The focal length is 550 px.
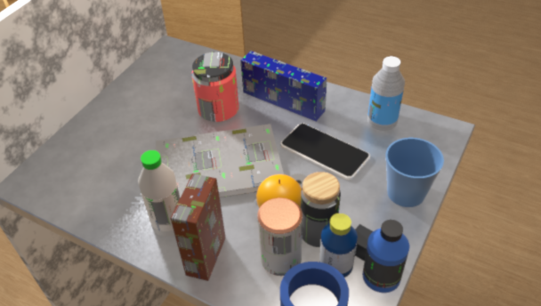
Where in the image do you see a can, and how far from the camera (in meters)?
(279, 235), 0.788 meters

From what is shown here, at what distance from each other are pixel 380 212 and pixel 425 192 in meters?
0.082

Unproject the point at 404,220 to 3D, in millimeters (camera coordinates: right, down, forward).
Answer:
(226, 114, 943)

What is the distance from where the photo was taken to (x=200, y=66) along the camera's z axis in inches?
42.00

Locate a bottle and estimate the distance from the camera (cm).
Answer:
[339,244], 80.6 cm

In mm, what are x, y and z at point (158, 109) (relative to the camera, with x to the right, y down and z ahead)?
(-238, -92, 1162)

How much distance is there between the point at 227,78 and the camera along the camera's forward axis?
106.3 centimetres

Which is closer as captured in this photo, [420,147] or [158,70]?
[420,147]

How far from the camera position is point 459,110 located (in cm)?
246.1

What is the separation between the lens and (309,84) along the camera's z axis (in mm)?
1065

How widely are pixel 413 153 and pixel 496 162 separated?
1.436m

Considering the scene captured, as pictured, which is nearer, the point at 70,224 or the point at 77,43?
the point at 70,224

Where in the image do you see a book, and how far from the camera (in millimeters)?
(224, 158), 1034 millimeters

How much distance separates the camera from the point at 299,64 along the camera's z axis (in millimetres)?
2736

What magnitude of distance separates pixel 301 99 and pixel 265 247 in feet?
1.239

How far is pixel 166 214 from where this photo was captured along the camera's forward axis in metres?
0.890

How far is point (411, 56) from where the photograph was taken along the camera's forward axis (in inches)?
108.12

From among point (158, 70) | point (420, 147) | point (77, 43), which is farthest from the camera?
point (158, 70)

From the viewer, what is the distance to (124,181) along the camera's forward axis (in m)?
1.022

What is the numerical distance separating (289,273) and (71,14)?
0.662m
